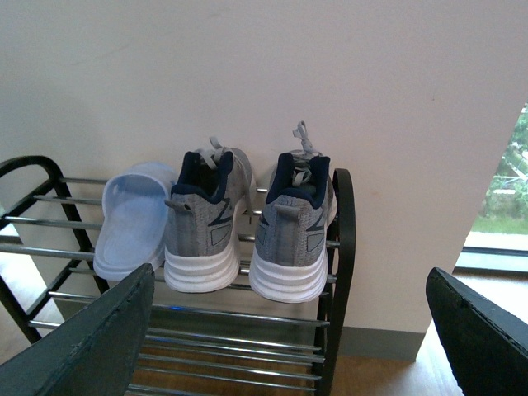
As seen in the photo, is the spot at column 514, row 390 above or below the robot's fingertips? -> below
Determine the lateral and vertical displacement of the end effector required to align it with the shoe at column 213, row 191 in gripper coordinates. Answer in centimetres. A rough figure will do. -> left 6cm / down 10cm
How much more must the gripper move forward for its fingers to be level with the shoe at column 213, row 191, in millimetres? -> 239mm
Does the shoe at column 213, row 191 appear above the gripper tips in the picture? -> yes
